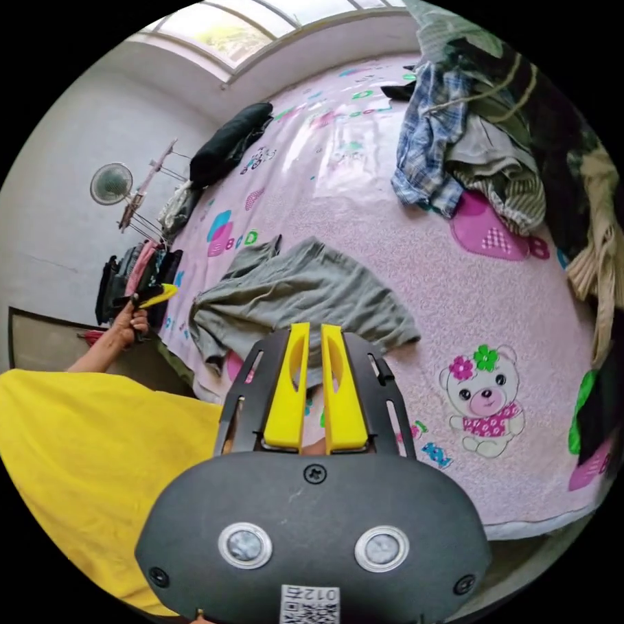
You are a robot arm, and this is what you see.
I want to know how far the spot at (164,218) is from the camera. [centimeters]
90.8 cm.
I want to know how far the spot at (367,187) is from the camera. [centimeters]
32.7 cm.
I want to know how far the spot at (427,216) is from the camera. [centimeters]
25.7 cm.
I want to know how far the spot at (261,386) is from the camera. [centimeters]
7.3 cm.
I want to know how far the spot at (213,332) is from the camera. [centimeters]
40.2 cm.
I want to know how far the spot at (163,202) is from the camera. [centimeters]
127.6 cm.
